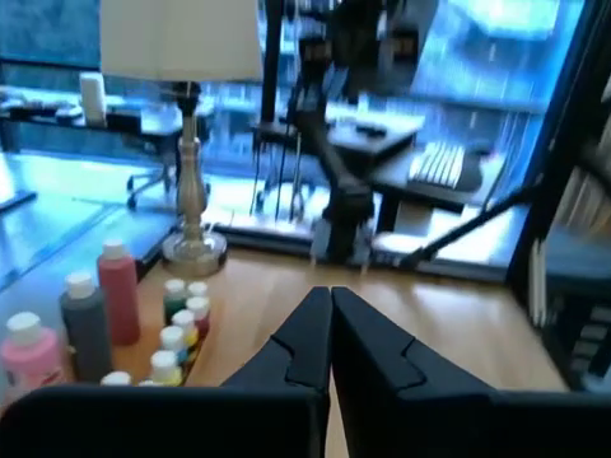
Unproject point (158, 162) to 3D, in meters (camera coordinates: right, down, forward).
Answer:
(-1.246, -0.565, 3.438)

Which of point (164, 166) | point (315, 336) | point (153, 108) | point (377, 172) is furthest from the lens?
point (164, 166)

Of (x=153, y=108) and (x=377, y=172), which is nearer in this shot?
(x=377, y=172)

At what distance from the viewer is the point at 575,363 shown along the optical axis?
88.7cm

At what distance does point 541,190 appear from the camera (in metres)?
0.765

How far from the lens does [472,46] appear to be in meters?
3.299

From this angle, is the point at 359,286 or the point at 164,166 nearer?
the point at 359,286

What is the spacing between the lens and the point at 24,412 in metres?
0.034

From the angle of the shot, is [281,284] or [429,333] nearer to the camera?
[429,333]

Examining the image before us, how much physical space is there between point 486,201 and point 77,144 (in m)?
3.732

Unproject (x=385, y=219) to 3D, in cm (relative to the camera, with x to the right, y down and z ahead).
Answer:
(24.6, -2.9, 129.7)

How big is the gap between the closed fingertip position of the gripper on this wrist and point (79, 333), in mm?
459

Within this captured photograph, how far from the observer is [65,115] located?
6.674ft

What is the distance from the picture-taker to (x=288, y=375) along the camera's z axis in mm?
61

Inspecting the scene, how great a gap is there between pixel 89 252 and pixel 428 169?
202.1 cm

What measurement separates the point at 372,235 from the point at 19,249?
229.6 centimetres

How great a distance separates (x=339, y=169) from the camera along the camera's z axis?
0.857m

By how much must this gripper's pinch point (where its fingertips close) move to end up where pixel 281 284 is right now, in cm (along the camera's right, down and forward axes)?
(-5.2, 8.6, 67.9)

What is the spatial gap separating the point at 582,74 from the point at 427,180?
1.767 ft

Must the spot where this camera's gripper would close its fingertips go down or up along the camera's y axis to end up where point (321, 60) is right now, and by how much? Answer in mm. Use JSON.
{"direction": "up", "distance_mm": 294}

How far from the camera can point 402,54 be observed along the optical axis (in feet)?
2.094

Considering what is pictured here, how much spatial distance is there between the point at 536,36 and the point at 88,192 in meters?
3.700

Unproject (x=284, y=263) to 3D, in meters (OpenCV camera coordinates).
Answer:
(-0.045, 0.073, 0.860)

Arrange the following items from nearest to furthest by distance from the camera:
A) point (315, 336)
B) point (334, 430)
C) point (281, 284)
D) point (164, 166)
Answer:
point (315, 336) → point (334, 430) → point (281, 284) → point (164, 166)

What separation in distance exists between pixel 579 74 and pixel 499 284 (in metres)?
0.410

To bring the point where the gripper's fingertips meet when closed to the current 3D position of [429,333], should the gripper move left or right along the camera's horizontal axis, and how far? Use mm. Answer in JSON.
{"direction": "right", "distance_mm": 202}

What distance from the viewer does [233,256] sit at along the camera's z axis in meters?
0.866
